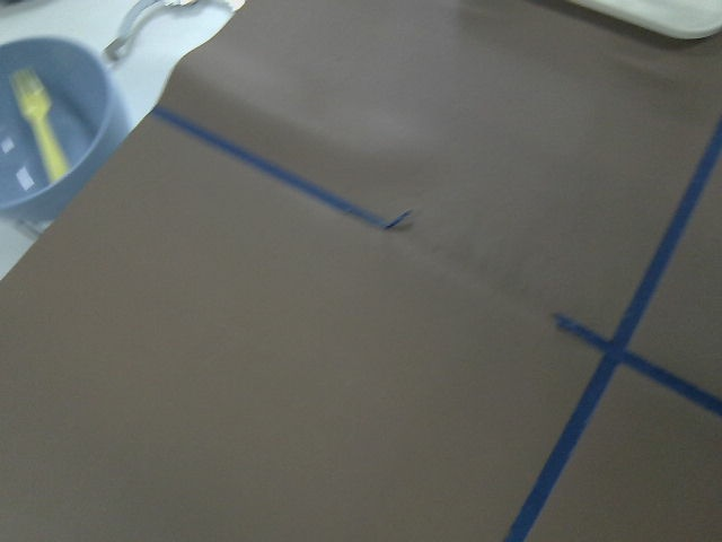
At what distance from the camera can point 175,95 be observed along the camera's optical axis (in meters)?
0.45

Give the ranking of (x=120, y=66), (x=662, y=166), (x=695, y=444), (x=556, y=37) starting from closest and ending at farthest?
(x=695, y=444)
(x=662, y=166)
(x=556, y=37)
(x=120, y=66)

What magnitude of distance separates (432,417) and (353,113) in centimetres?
24.3

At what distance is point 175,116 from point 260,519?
324 millimetres

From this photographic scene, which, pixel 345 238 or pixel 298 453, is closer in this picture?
pixel 298 453

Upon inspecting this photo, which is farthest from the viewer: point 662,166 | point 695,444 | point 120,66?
point 120,66

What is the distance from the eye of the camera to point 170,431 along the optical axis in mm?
367

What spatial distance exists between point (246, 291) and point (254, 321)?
24 mm

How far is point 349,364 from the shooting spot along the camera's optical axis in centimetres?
36.5

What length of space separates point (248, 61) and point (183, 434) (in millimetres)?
308

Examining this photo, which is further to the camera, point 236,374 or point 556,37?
point 556,37

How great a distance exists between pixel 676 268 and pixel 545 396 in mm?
127

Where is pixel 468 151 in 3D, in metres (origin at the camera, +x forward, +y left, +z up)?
(0.401, -0.082, 0.093)

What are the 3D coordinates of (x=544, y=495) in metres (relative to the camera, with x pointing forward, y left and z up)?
(0.326, -0.114, -0.137)

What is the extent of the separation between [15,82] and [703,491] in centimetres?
65.9

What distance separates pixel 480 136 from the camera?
0.40 meters

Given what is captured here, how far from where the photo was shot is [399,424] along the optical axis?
35.0 centimetres

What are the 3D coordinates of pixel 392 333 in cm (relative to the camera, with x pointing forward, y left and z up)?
(36.8, -2.1, -4.2)

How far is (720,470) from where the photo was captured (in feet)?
1.04

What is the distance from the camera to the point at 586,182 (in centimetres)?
38.2

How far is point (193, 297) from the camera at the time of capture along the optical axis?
1.292ft

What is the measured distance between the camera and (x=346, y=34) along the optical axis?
0.45m
